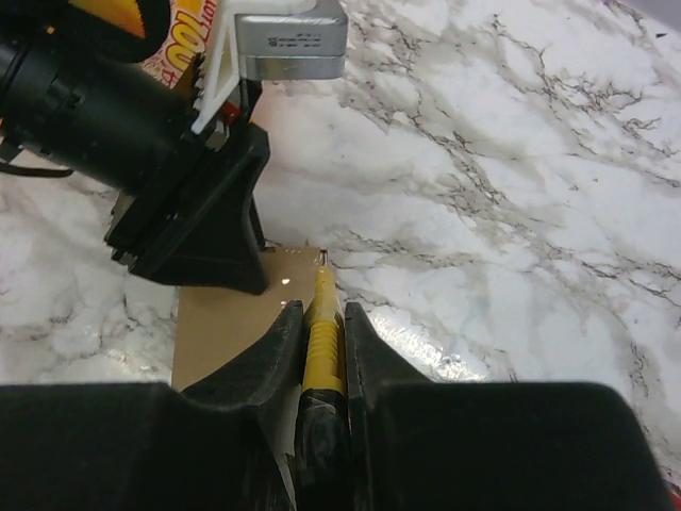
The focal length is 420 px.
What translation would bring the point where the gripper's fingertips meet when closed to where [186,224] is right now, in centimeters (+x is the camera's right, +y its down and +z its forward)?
(-6.8, -3.6, 4.9)

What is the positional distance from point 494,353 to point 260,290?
19.0 cm

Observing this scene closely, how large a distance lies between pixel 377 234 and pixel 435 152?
87 mm

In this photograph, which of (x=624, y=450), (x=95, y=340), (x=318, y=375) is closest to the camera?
(x=624, y=450)

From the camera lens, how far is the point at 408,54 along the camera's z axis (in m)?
0.36

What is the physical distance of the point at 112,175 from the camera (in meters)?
0.19

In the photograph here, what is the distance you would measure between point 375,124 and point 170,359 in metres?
0.25

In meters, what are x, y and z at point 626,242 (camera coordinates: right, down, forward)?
(0.236, -0.013, 0.345)

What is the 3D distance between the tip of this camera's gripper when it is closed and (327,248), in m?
0.19

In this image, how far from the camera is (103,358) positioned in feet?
1.04

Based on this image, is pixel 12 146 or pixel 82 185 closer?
pixel 12 146

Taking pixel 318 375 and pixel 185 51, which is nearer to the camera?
pixel 318 375

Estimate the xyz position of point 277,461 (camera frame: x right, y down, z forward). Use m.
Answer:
(-0.012, 0.037, 0.075)

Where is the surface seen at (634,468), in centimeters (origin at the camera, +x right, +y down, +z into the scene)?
(2.1, 1.5, 3.0)

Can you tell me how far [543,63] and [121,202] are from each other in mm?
360

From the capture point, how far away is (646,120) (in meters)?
0.36

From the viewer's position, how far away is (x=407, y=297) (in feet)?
1.09

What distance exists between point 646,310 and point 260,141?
336 mm

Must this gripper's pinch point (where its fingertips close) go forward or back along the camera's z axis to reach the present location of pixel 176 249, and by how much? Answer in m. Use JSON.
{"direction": "forward", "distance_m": 0.066}

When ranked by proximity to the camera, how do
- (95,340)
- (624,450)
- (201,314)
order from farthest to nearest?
(95,340)
(201,314)
(624,450)

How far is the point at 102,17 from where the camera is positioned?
0.503ft

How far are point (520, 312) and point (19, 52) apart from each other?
0.34 m

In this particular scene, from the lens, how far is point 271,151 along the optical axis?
346 mm

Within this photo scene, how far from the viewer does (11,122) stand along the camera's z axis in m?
0.16

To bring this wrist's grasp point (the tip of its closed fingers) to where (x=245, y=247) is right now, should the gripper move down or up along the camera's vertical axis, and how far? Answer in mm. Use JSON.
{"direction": "up", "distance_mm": 25}

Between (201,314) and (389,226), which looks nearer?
(201,314)

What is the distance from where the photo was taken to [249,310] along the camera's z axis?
0.28m
